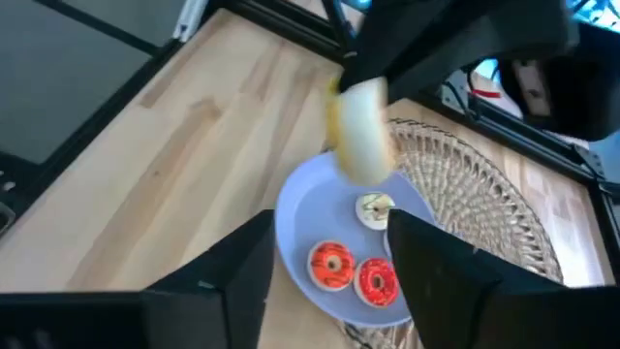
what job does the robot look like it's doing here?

Moving donut-like items to or from a plate

what's the real distance pixel (78, 149) to pixel (435, 196)
In inches, please. A rough figure will do.

roughly 17 in

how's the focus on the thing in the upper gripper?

It's blurry, while the tabletop below is somewhat clearer.

Measure the lilac plate at (300, 217) to pixel (308, 63), straight line. In inches, please. A rough figure will do.

roughly 11 in

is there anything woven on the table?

Yes, a round wicker piece

I want to know how far pixel (183, 59) is from the camera. In inches, please. A rough figure will do.

roughly 17 in

Compute the depth of the lilac plate at (300, 217) in camera coordinates. In inches, please. A rough figure will do.

roughly 13 in

